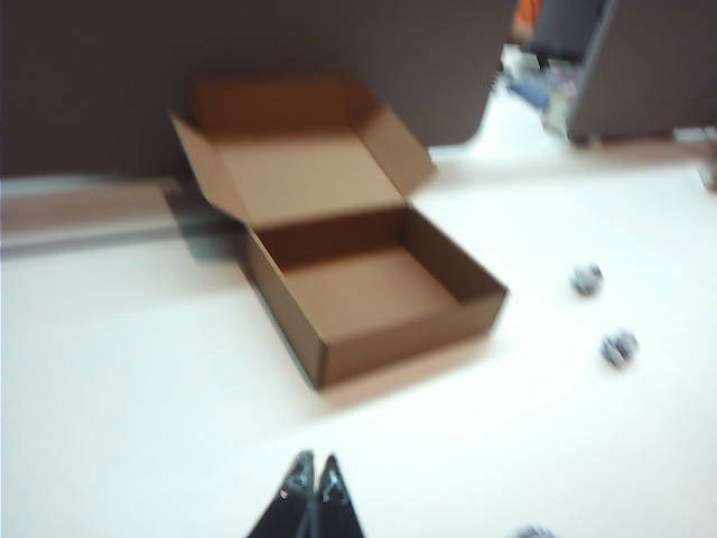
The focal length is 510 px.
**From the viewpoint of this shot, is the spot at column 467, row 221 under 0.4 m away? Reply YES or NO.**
NO.

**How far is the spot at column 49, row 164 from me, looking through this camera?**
Approximately 63.4 cm.

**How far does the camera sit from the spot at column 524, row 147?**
98.6 cm.

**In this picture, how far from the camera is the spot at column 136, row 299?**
The camera is 51.3 cm from the spot at column 136, row 299.

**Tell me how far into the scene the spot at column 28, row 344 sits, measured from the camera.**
I'd say 45.0 cm.

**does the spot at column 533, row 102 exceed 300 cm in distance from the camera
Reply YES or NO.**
NO.

